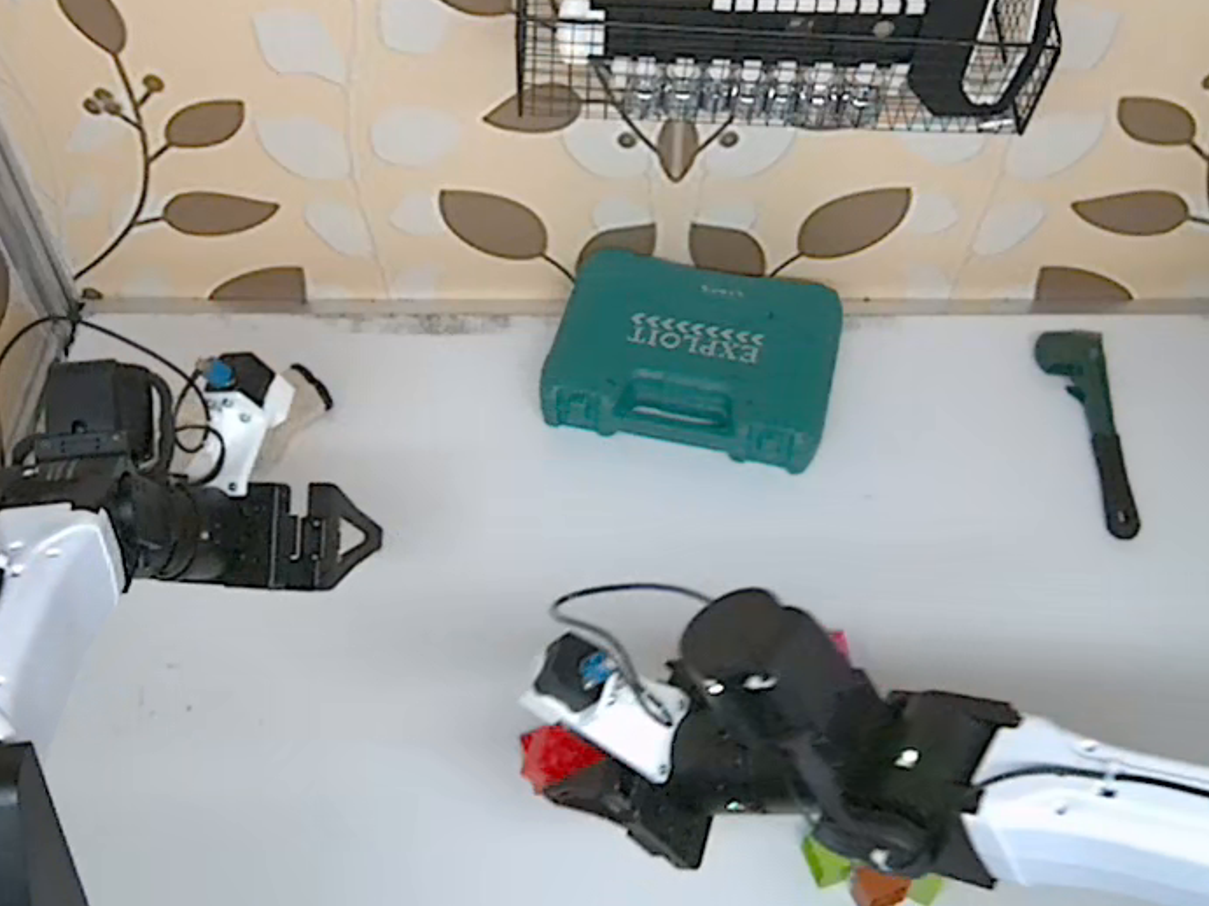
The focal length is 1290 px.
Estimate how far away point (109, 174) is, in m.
1.15
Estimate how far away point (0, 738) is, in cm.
47.7
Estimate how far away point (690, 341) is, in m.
1.13
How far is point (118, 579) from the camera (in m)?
0.63
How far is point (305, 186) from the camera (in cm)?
115.3
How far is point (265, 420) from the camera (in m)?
0.82
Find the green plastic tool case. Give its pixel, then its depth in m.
(705, 354), 1.129 m
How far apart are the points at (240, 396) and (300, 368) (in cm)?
37.6
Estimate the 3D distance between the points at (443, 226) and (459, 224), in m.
0.01
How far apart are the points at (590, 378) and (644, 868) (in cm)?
48.9
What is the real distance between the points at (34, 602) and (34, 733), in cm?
6.8
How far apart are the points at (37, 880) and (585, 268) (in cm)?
85.0
